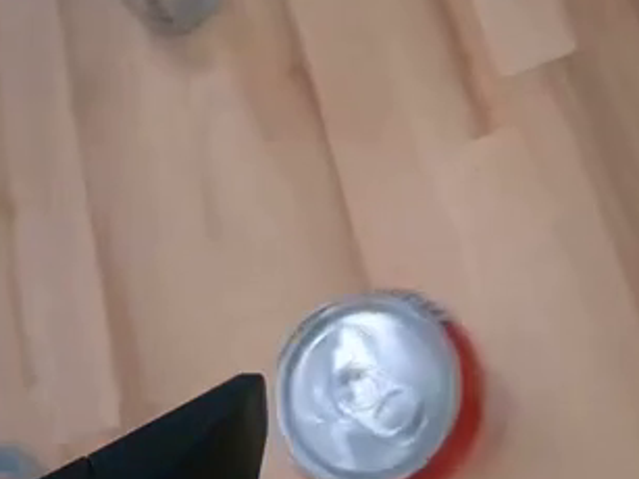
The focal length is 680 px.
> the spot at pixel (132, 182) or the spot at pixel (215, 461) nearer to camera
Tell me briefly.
The spot at pixel (215, 461) is in front.
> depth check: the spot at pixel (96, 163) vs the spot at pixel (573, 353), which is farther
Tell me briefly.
The more distant is the spot at pixel (96, 163).
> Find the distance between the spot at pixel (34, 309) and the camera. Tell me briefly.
About 0.384 m from the camera.
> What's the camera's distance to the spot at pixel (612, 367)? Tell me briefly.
That's 0.276 m.
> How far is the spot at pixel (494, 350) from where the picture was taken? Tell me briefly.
Its depth is about 0.296 m.
